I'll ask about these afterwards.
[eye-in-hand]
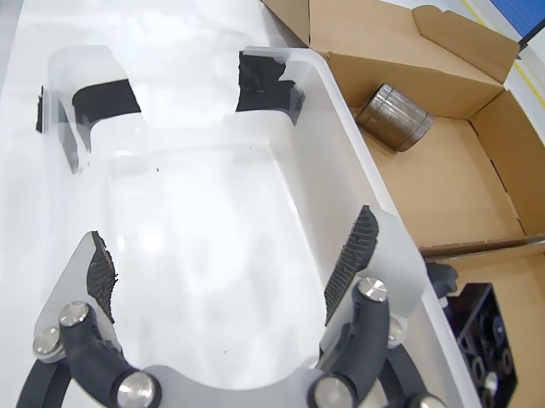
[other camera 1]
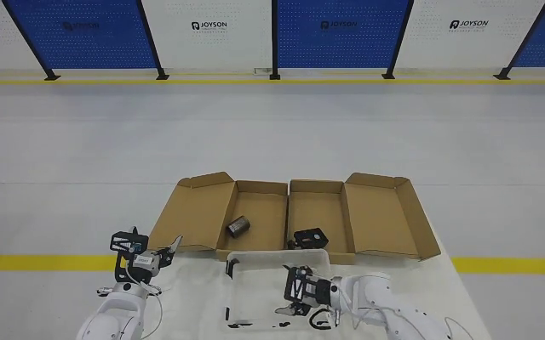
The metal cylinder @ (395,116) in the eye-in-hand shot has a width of 0.071 metres.
